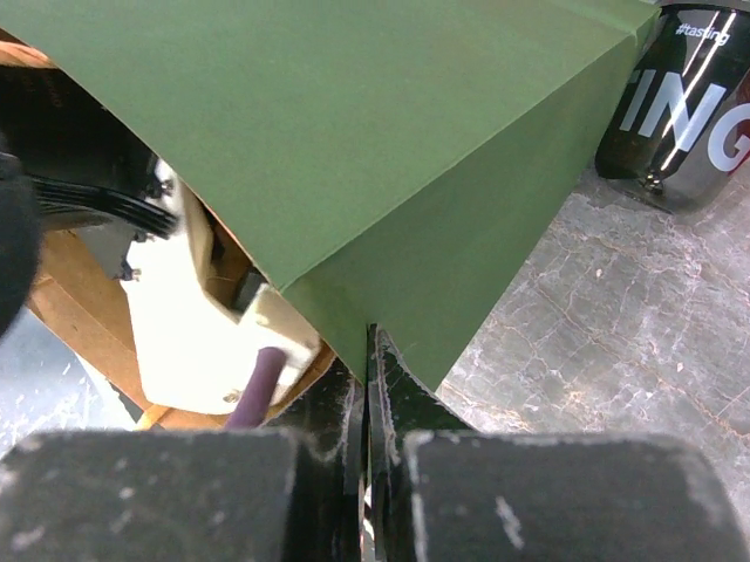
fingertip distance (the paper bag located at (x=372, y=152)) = 0.05 m.
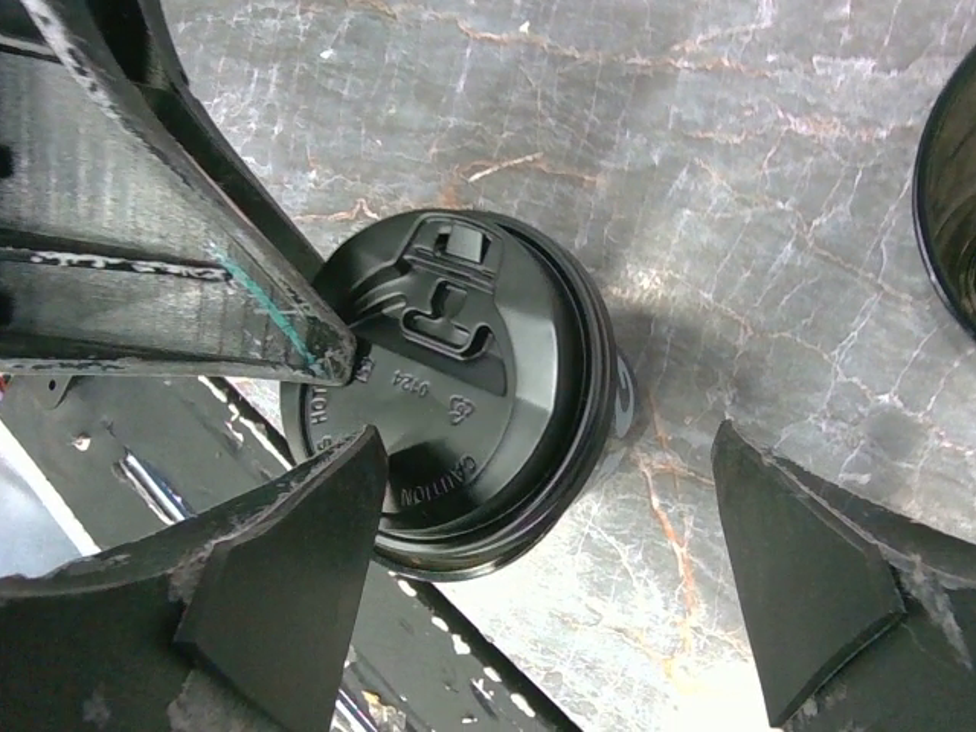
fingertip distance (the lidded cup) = 0.03 m.
